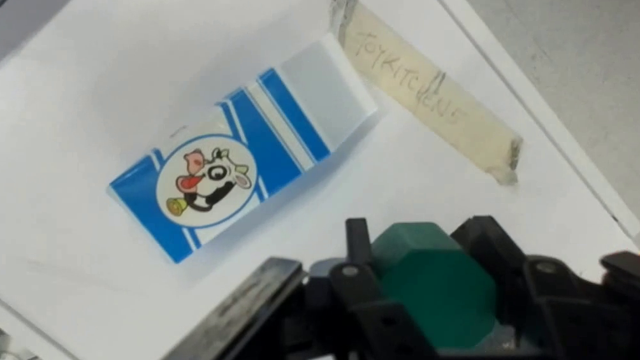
Q: what is the distance from camera to point (66, 288) minus the distance to point (192, 134)
Tell me briefly.
A: Taking point (192, 134) as the reference, point (66, 288) is farther away by 4.0 centimetres.
Q: the camera and point (626, 148) more than 300 centimetres apart?
A: no
Q: Out of point (225, 203) and point (435, 97), which is closer in? Tell me briefly.
A: From the camera's viewpoint, the closer of point (225, 203) and point (435, 97) is point (225, 203).
Q: Estimate the camera's range to point (576, 136). Tell me briefly.
A: Point (576, 136) is at a depth of 108.6 centimetres.
Q: What is the depth value of point (219, 35)? Tell me briefly.
A: Along the camera's viewing axis, point (219, 35) is 20.7 centimetres out.
